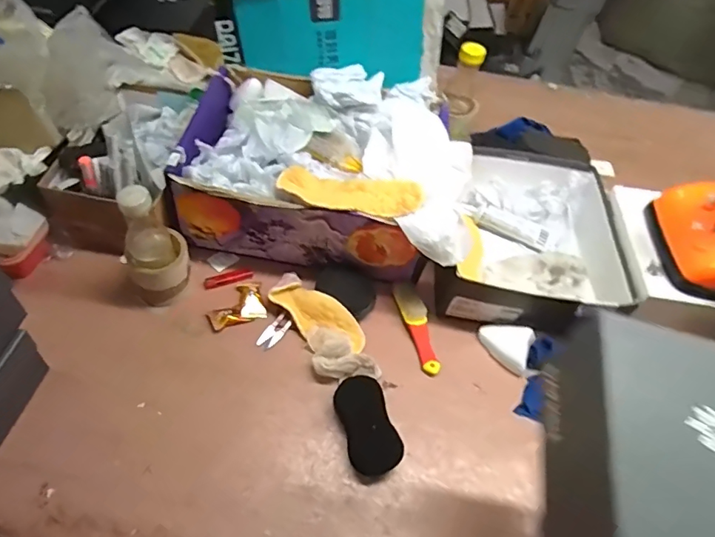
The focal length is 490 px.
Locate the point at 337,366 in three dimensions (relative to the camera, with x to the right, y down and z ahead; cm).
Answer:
(-2.9, 13.6, 67.1)

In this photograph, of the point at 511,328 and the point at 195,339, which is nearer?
the point at 195,339

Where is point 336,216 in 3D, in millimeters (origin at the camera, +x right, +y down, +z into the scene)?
(-33, -71, 719)

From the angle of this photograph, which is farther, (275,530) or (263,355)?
(263,355)

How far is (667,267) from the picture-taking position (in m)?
0.770

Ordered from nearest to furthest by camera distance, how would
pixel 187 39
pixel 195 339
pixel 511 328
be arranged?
pixel 195 339, pixel 511 328, pixel 187 39

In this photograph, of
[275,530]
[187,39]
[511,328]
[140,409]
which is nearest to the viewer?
[275,530]

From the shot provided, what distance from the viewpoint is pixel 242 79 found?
90.6cm

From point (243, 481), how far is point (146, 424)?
0.149m

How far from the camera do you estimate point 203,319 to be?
71.4 centimetres

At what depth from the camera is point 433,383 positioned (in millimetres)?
718

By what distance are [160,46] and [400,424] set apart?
0.800 meters

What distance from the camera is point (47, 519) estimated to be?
0.505m

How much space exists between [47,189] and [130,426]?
37.9 centimetres

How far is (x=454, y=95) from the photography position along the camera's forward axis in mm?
999

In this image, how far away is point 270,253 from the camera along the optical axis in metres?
0.797

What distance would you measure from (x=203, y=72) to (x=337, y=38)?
245 mm

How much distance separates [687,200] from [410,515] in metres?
0.587

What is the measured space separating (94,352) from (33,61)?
1.463 ft

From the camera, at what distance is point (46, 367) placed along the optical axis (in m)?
0.616

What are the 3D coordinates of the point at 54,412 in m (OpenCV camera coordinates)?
(-0.403, 0.190, 0.595)

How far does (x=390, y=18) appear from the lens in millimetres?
843
